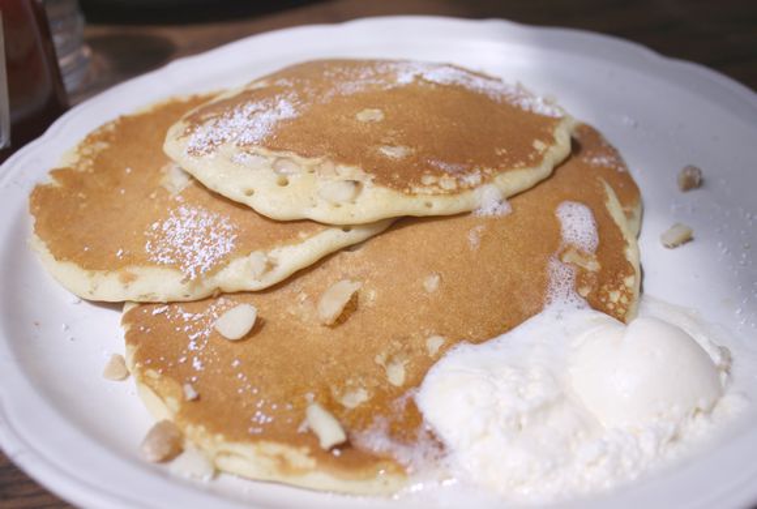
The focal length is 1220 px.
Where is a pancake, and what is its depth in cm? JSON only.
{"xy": [381, 330], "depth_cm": 30.9}
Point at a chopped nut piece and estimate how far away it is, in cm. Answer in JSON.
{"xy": [325, 426], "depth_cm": 28.7}
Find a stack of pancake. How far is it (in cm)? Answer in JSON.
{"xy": [328, 227], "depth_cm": 32.0}
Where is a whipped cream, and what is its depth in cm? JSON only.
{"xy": [572, 401], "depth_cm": 29.0}
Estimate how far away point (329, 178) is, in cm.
32.3
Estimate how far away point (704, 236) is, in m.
0.35
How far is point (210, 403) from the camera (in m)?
0.30
